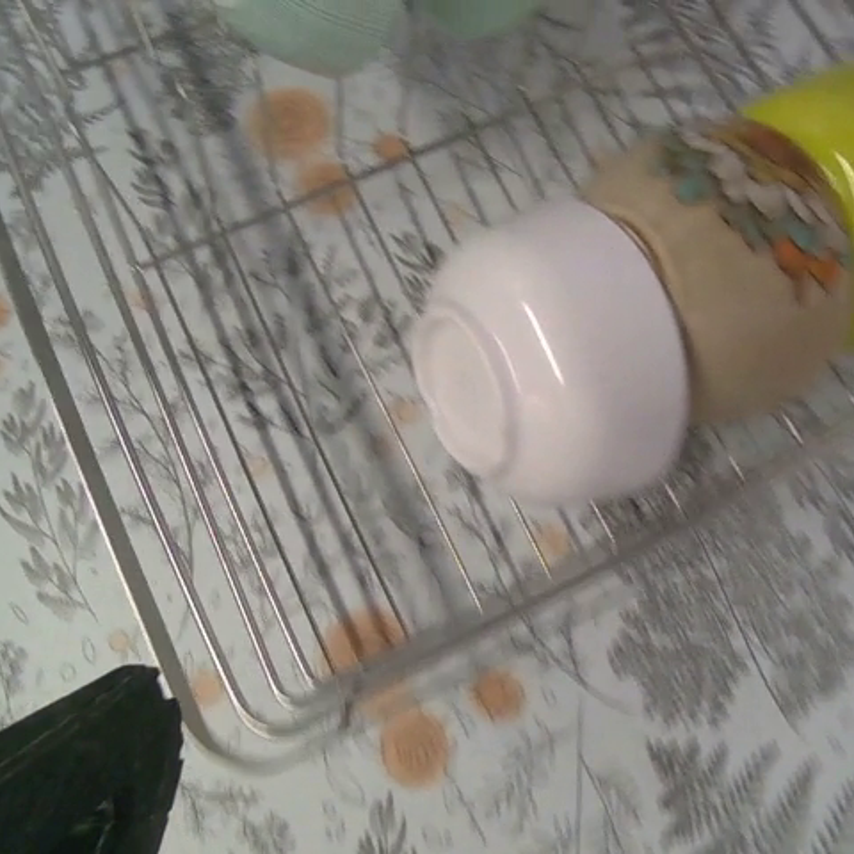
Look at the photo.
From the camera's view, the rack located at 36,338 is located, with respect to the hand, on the left.
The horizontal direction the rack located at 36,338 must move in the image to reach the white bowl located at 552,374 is right.
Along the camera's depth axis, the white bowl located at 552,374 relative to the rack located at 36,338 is closer.
